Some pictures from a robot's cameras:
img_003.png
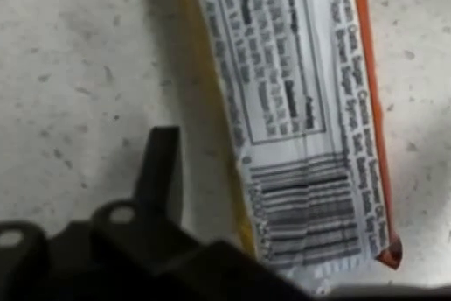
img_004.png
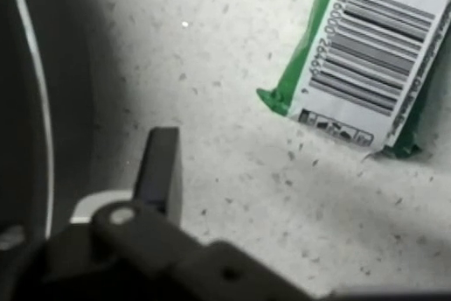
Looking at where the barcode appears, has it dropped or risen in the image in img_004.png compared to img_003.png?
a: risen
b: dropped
a
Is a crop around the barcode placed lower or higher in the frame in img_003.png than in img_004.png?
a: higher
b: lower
b
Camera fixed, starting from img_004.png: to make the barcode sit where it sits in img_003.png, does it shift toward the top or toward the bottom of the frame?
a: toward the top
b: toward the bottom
b
